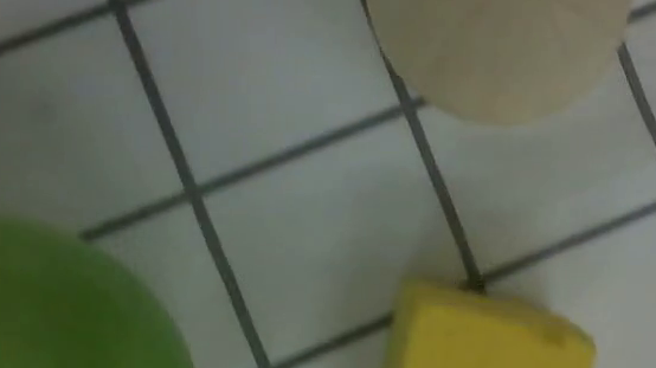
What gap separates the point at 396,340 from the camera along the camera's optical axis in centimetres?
21.2

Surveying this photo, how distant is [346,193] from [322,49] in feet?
0.10

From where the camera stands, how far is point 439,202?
228 millimetres

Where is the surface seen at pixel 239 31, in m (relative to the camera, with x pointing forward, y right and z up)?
(0.227, -0.018, 0.032)

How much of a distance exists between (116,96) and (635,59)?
111 millimetres

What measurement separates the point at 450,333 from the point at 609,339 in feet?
0.17

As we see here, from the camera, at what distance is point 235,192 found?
0.743 feet

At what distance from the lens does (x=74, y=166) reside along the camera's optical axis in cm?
22.5

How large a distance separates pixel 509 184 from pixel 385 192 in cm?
2.7

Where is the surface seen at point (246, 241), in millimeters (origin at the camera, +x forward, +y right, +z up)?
(227, -17, -12)

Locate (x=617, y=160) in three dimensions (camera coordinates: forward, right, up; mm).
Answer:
(229, 63, 5)

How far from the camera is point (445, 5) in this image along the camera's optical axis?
20.2 centimetres

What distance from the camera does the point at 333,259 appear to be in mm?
228

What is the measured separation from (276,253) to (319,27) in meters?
0.05

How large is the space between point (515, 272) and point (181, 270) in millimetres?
71

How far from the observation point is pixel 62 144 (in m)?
0.23

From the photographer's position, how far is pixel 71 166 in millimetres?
225

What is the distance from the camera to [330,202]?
228mm
